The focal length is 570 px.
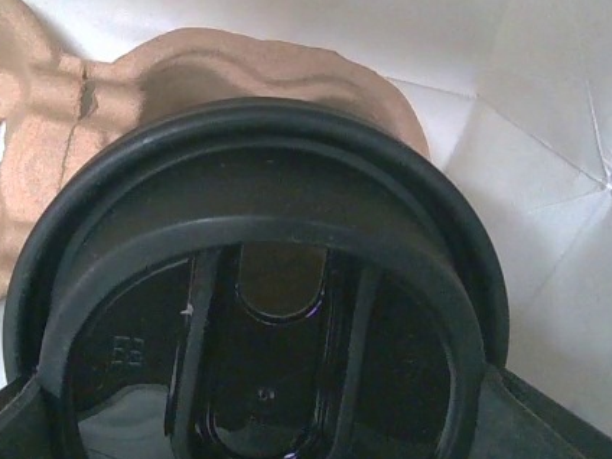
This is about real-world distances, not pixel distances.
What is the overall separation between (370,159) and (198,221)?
3.3 cm

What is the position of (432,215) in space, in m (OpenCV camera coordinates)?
(0.021, -0.002, 0.100)

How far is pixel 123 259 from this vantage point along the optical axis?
3.04 inches

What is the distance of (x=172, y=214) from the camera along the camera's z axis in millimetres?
79

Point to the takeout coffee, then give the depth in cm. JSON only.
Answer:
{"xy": [263, 332], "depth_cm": 8.9}

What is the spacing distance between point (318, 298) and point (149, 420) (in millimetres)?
31

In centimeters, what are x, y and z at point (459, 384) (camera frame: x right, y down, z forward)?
(2.3, 2.3, 8.9)

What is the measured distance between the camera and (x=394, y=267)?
8.1cm

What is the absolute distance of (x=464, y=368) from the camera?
8.8 centimetres

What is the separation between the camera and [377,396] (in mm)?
89

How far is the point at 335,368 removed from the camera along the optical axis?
8.9cm

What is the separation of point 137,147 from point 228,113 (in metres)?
0.02

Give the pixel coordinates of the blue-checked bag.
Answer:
[602,44]

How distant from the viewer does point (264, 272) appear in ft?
0.29

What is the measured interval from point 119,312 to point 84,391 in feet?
0.05

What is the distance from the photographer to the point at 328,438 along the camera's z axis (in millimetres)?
89
